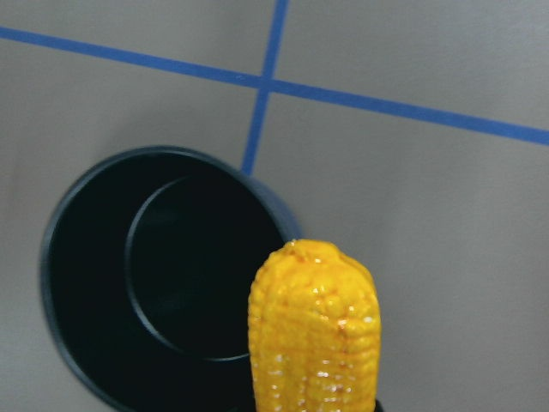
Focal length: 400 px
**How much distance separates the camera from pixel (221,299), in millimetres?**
It's roughly 323 millimetres from the lens.

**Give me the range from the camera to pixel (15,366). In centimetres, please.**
Maybe 36.5 centimetres.

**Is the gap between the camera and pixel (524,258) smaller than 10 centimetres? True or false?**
False

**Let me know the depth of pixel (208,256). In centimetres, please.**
Around 32.4 centimetres.

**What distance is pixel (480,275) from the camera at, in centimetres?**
I'd estimate 28.5 centimetres.

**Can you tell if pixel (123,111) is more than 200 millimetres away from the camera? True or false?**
True

